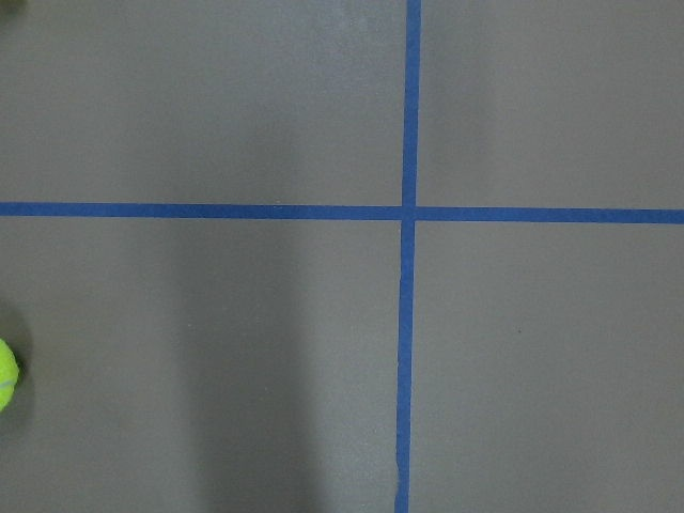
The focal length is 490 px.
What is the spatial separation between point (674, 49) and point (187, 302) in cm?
39.1

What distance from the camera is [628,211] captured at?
0.350m

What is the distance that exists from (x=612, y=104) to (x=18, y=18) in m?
0.430

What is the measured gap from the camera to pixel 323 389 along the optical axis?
14.27 inches

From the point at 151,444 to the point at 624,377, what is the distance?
1.153ft

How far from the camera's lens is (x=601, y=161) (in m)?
0.349

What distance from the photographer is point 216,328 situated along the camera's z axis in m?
0.362

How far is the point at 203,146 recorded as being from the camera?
356mm

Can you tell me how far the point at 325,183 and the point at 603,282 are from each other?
0.696 feet

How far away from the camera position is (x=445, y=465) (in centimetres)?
36.3

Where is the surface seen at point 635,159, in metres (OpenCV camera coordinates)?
(0.208, -0.067, 0.349)

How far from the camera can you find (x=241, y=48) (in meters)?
0.352

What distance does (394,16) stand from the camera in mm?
348

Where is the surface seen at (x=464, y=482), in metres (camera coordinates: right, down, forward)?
(0.090, 0.168, 0.363)

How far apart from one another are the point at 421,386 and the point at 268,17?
11.30 inches

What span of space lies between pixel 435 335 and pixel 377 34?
0.219 metres

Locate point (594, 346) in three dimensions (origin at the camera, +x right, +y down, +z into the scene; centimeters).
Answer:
(18.3, 6.7, 35.6)

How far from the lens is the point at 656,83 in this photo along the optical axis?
1.134 feet
